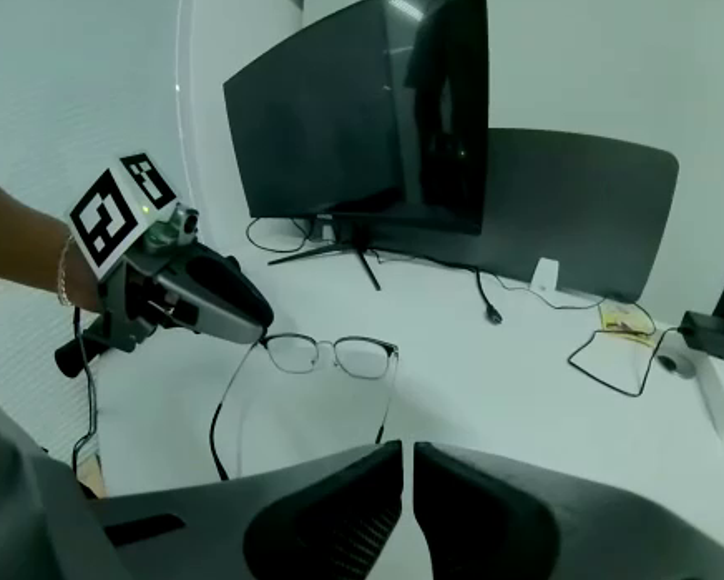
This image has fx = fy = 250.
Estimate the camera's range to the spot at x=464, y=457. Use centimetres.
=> 7.5 cm
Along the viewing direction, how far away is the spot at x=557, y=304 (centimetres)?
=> 32.2 cm
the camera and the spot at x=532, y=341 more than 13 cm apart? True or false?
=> true
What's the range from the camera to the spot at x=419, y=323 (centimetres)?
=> 32.7 cm
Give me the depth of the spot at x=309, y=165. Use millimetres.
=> 480 mm
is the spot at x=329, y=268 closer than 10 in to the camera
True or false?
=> false
